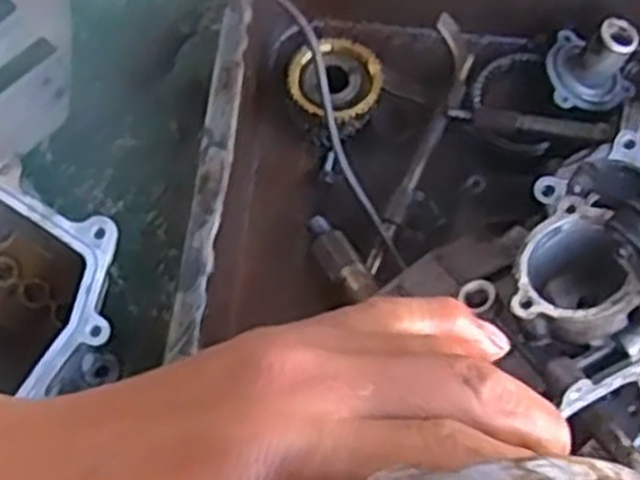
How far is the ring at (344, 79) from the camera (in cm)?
75.5
